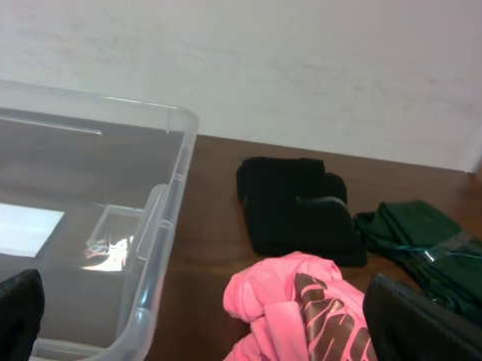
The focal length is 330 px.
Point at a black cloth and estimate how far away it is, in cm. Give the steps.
Position in the image: (291, 195)
Edge pixels: (244, 211), (346, 211)
Size in pixels = 346 − 244 = 102 px
Real size ≈ 12.2 cm
Distance from the camera = focal length × real size / size in pixels = 330 × 12.2 / 102 = 39.5 cm
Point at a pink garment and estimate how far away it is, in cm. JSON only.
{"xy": [260, 302], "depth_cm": 25.4}
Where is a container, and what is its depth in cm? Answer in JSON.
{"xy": [35, 170], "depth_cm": 37.2}
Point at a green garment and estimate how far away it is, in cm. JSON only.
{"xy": [470, 276], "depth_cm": 31.2}
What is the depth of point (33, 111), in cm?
34.0
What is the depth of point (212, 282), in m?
0.317
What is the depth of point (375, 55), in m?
0.537
